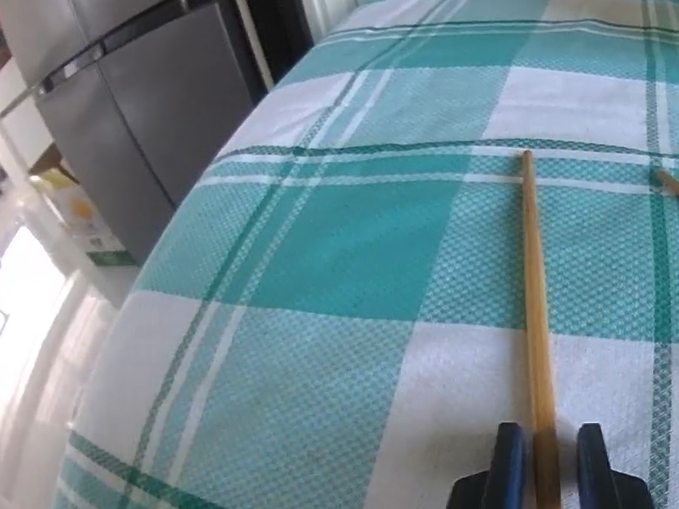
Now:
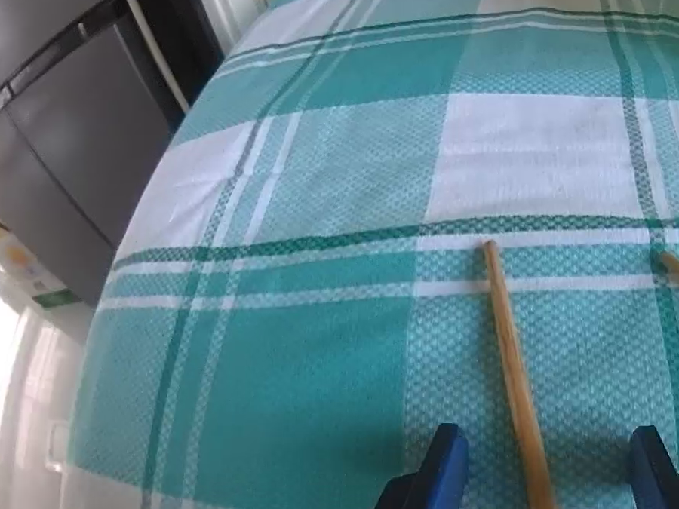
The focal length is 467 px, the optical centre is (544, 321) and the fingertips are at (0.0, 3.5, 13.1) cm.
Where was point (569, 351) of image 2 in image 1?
[576, 223]
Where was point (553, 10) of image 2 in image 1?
[603, 22]
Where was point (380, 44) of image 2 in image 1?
[460, 34]
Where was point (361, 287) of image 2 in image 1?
[424, 174]
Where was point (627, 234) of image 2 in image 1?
[632, 158]
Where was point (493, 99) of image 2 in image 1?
[544, 74]
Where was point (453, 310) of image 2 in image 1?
[491, 189]
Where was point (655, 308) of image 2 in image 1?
[648, 205]
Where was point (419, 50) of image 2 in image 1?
[491, 39]
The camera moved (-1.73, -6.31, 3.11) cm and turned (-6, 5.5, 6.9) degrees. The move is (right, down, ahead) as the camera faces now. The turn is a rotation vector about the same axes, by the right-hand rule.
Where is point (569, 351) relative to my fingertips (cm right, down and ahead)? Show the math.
Match in image 1: (576, 223)
Lens distortion: small
Without the rotation = (576, 223) rotated by (6, -5.5, -6.9) degrees = (516, 170)
Disparity in y = 170 - 351 = -181 px
Pixels from centre = 170 - 321 = -151 px
Depth = (focal length * move down - pixels from centre * move ahead) / disparity = (467 * (-6.31) - (-151) * 3.11) / (-181) = (-2946.77 - (-469.61)) / (-181) = -2477.16 / (-181) = 13.7 cm
Right of the camera = (x - centre x) * depth / focal length = (569 - 544) * 13.7 / 467 = 0.7 cm
Down from the camera = (y - centre y) * depth / focal length = (351 - 321) * 13.7 / 467 = 0.9 cm
From the fingertips = (right, down, depth) - fingertips = (0.7, 0.9, 13.7) - (0.0, 3.5, 13.1) = (0.7, -2.6, 0.6) cm
Would the fingertips close on that exact spot? no
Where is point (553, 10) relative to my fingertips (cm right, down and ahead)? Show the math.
Match in image 1: (603, 22)
Lens distortion: too large to triangulate
Depth ~ 23.2 cm
Right of the camera ~ 0.5 cm
Down from the camera ~ -18.4 cm
From the fingertips = (right, down, depth) - fingertips = (0.5, -18.4, 23.2) - (0.0, 3.5, 13.1) = (0.5, -21.9, 10.1) cm
Would the fingertips close on that exact spot? no
